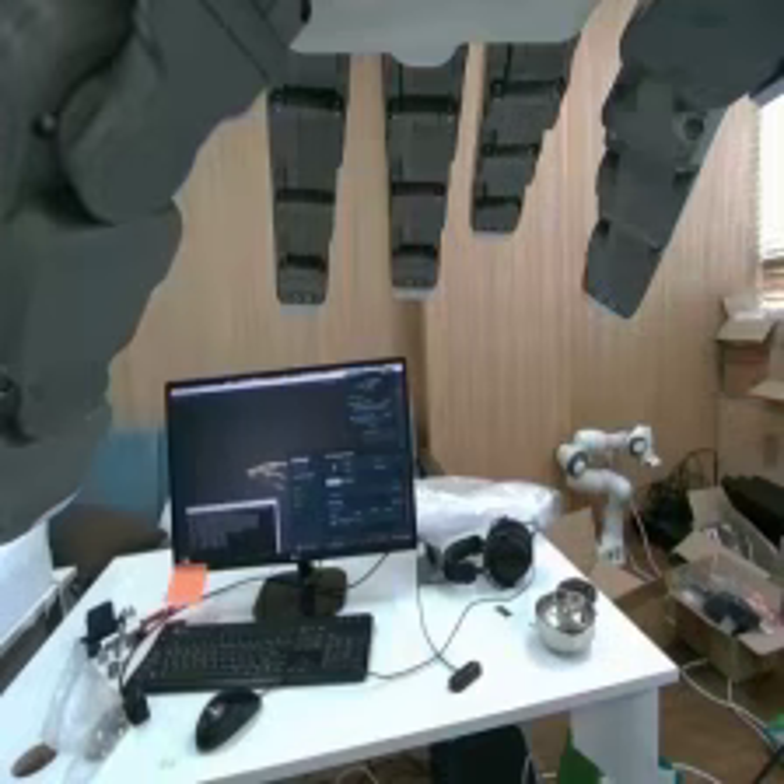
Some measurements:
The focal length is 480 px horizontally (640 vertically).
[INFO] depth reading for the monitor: 42 inches.
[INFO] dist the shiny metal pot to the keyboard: 23 inches.
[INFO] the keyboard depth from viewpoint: 36 inches.
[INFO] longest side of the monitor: 21 inches.
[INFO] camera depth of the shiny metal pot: 35 inches.
